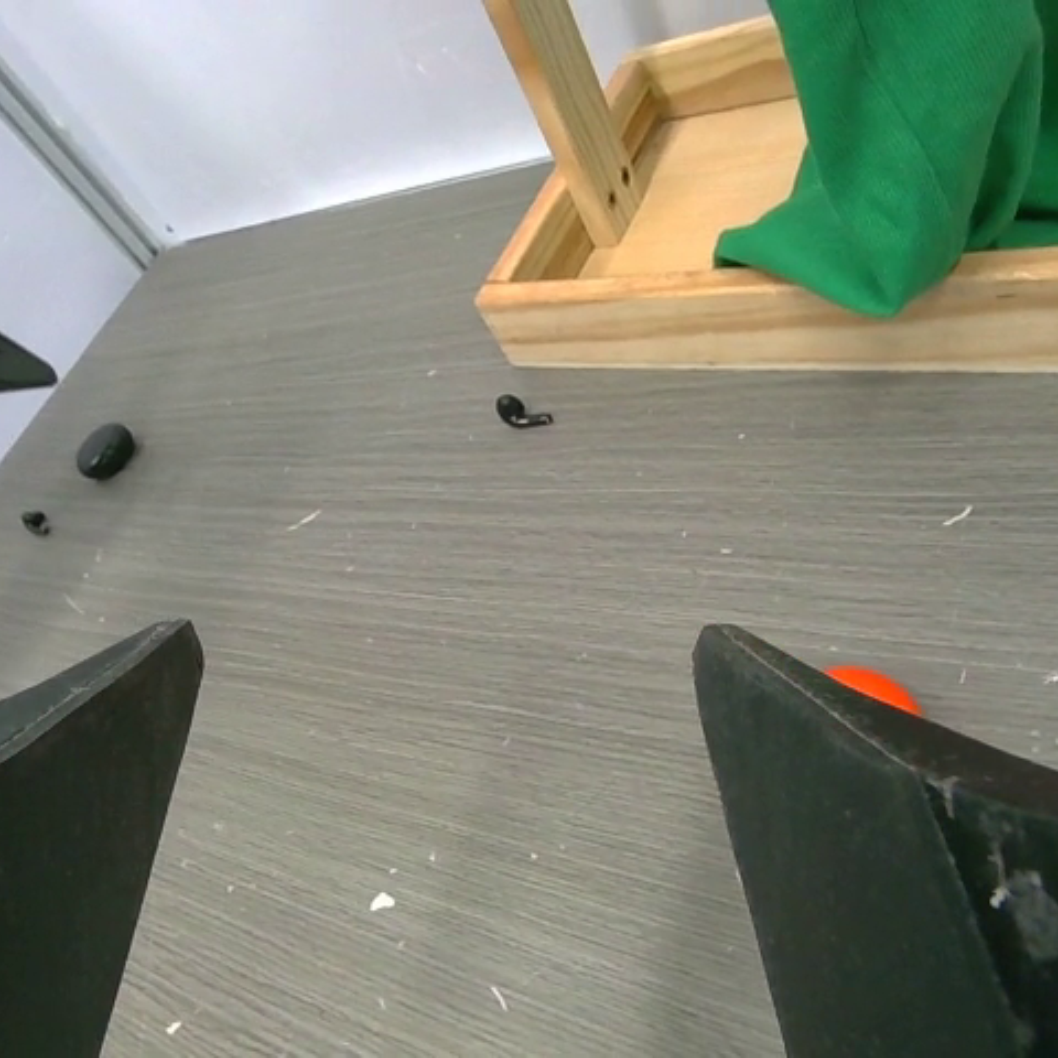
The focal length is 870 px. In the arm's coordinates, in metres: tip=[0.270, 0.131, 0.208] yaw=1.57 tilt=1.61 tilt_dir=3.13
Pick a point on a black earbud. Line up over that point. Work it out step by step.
Black earbud: pixel (514, 413)
Spot straight below the gripper: (721, 956)
Error right in the picture ≈ -0.052 m
Error up in the picture ≈ 0.282 m
Picture right, in the arm's axes = (cos(yaw), sin(yaw)) = (cos(1.57), sin(1.57)) = (0.001, 1.000)
Picture up, in the arm's axes = (-sin(yaw), cos(yaw)) = (-1.000, 0.001)
Move = error right × picture right + error up × picture up = -0.052 × (0.001, 1.000) + 0.282 × (-1.000, 0.001) = (-0.282, -0.052) m
Goal = tip + move = (0.270, 0.131) + (-0.282, -0.052) = (-0.012, 0.079) m
Length of the move = √((-0.282)² + (-0.052)²) = 0.287 m
Lined up before moving (within 0.02 m)? 0.287 ≥ 0.02, so no
